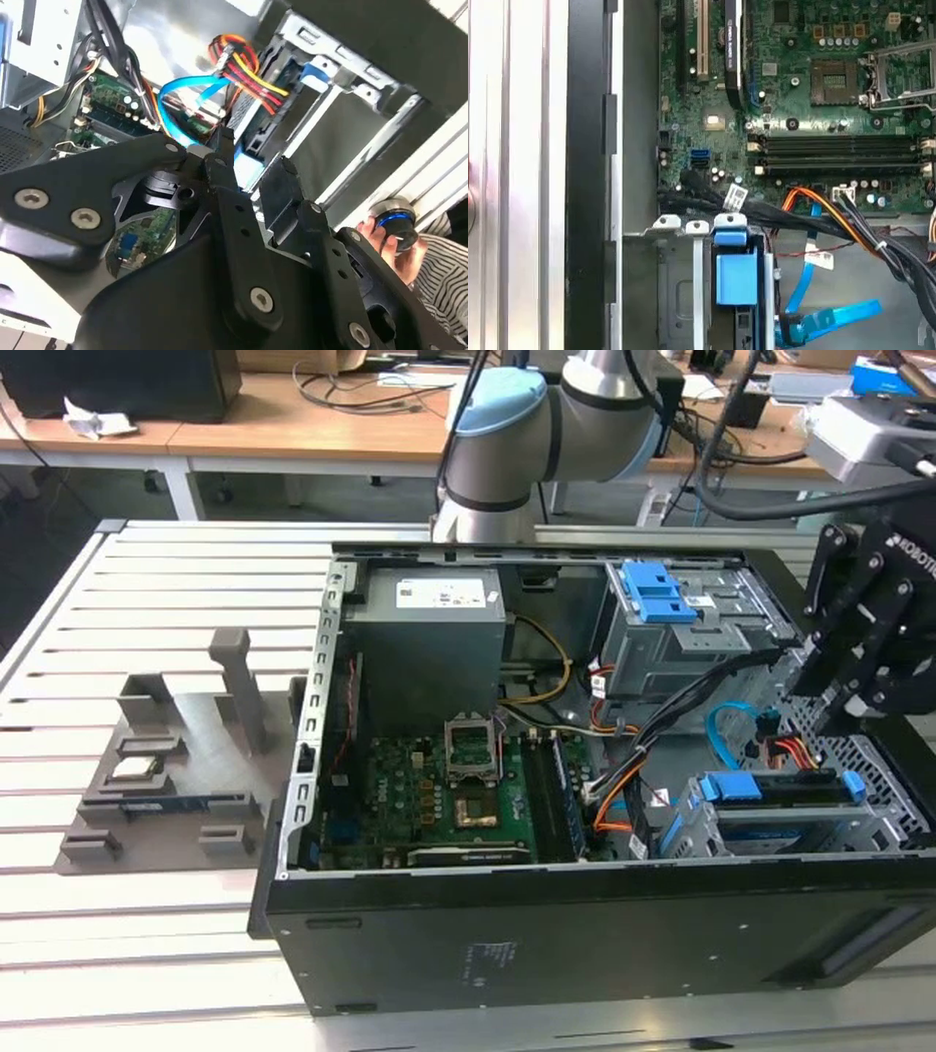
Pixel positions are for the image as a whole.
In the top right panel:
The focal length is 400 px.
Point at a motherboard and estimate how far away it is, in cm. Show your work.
Pixel: (838, 68)
Opposite edges: (660, 96), (906, 96)
Apparent size = 906 − 660 = 246 px
Actual size ≈ 21.5 cm
Distance from the camera = focal length × actual size / apparent size = 400 × 21.5 / 246 = 35.0 cm
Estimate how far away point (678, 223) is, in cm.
21.2
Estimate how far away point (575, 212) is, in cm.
19.7
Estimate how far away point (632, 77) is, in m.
0.291
